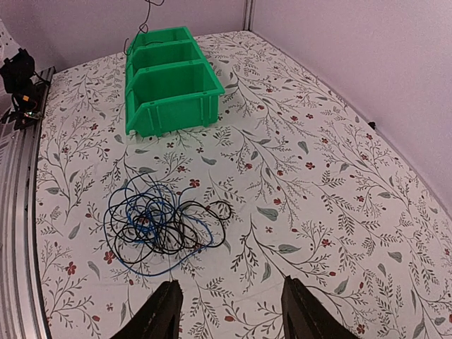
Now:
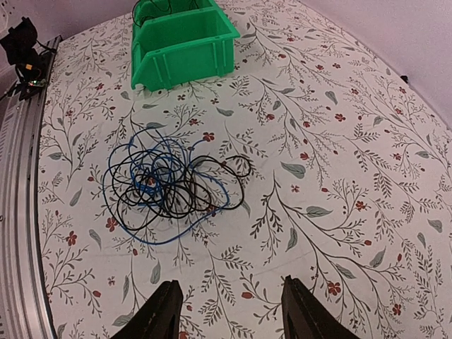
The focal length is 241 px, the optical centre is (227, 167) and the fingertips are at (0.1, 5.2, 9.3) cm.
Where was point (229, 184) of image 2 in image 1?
[212, 225]
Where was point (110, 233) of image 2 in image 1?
[108, 265]
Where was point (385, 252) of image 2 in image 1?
[348, 281]
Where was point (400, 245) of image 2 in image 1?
[361, 275]
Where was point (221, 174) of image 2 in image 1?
[205, 217]
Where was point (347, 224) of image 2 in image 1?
[314, 259]
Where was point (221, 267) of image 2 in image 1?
[206, 295]
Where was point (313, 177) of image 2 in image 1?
[284, 219]
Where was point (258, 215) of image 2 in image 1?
[237, 252]
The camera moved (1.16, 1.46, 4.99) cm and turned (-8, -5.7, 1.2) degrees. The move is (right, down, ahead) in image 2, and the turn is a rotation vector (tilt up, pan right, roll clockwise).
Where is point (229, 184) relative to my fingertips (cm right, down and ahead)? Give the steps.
In image 1: (212, 225)
Lens distortion: small
Without the rotation = (212, 225) rotated by (8, 5.7, -1.2) degrees = (237, 190)
Parallax in x = 237 - 229 = 8 px, too small to triangulate
Depth by eye ≈ 28.5 cm
Right of the camera = (x - centre x) · depth / focal length = (229 - 227) · 28.5 / 241 = 0.2 cm
Down from the camera = (y - centre y) · depth / focal length = (184 - 167) · 28.5 / 241 = 2.0 cm
From the fingertips = (right, down, depth) - fingertips = (0.2, 2.0, 28.5) - (0.1, 5.2, 9.3) = (0.1, -3.2, 19.2) cm
If I closed now, would that point be between the fingertips? no
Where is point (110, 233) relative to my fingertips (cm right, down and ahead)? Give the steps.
In image 1: (108, 265)
Lens distortion: too large to triangulate
Depth by eye ≈ 25.7 cm
Right of the camera ≈ -13.9 cm
Down from the camera ≈ 7.8 cm
From the fingertips = (right, down, depth) - fingertips = (-13.9, 7.8, 25.7) - (0.1, 5.2, 9.3) = (-14.0, 2.6, 16.4) cm
If I closed now, would that point be between the fingertips? no
